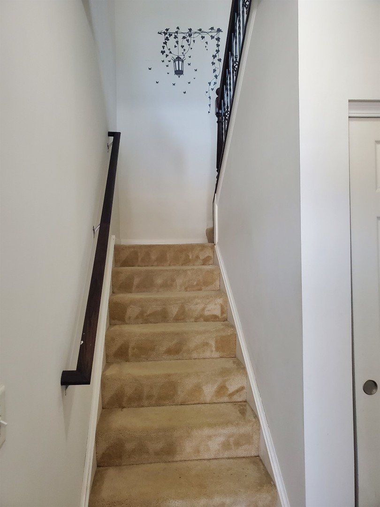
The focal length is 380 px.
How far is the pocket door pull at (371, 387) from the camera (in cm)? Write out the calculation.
Edges: (370, 379), (370, 395)
True span ≈ 6.4 cm
Span in pixels = 395 - 379 = 16 px
Distance from the camera = focal length × true span / span in pixels = 380 × 6.4 / 16 = 152.0 cm
